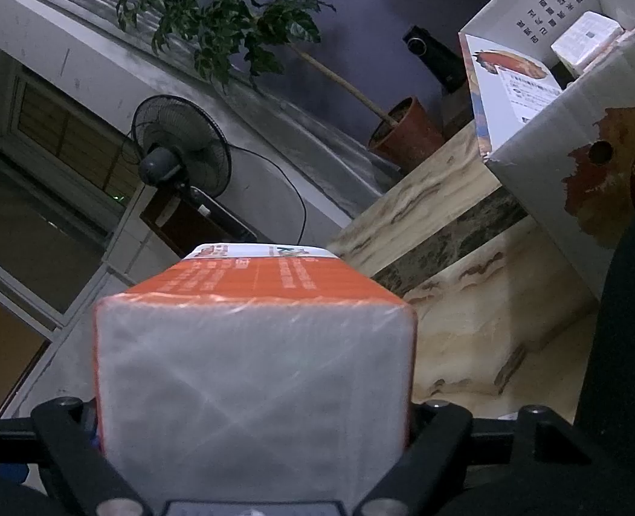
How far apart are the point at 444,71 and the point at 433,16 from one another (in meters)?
0.253

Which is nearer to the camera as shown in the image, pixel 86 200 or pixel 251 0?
pixel 251 0

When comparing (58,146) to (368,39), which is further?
(58,146)

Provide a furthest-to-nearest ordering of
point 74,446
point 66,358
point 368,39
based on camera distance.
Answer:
1. point 66,358
2. point 368,39
3. point 74,446

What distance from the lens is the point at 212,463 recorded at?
78 millimetres

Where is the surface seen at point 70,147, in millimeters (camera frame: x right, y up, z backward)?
(-1760, 829, -2859)

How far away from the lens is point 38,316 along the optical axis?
8.705 ft

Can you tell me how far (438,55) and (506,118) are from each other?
1.380m

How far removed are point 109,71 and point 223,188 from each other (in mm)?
700

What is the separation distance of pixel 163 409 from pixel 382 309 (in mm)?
44

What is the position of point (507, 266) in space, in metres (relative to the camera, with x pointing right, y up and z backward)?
(0.242, -0.008, -0.537)

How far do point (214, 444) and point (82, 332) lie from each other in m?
3.035

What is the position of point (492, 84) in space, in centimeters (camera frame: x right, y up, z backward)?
(15.8, 15.3, -35.9)

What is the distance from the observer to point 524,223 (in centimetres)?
55.3

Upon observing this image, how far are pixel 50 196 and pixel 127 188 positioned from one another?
0.692 meters

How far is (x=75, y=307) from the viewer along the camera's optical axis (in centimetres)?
273.5

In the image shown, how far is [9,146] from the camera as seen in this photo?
284.2 centimetres

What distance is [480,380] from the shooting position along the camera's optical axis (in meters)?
0.454

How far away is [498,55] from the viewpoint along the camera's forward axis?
434 millimetres

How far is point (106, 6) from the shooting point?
4.912ft

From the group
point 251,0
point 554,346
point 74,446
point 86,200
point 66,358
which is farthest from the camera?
point 86,200

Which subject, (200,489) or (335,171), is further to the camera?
(335,171)

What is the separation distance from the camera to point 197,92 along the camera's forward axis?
1.679 metres
